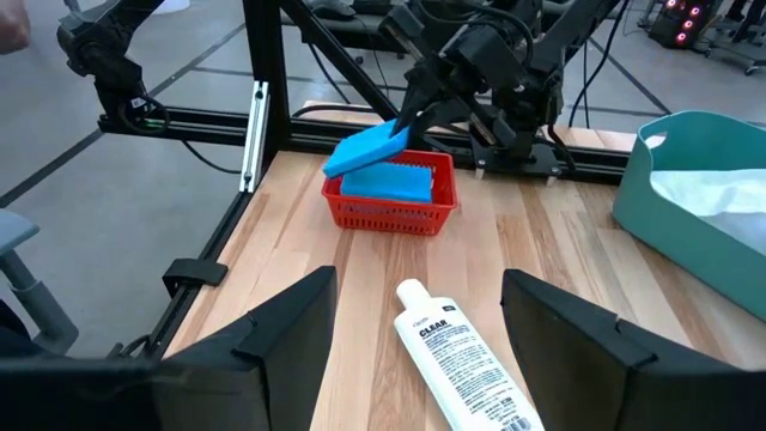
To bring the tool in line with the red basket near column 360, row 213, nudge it left.
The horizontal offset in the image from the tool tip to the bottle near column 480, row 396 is 6.4 cm to the right.
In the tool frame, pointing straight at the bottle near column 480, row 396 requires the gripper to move down.
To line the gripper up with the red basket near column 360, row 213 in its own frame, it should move 3.7 cm to the left and 10.0 cm down.
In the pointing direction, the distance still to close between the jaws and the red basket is 33.3 cm.
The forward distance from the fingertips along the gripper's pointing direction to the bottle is 13.4 cm.
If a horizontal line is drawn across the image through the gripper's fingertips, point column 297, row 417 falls below it.
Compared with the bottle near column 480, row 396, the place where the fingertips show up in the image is higher.
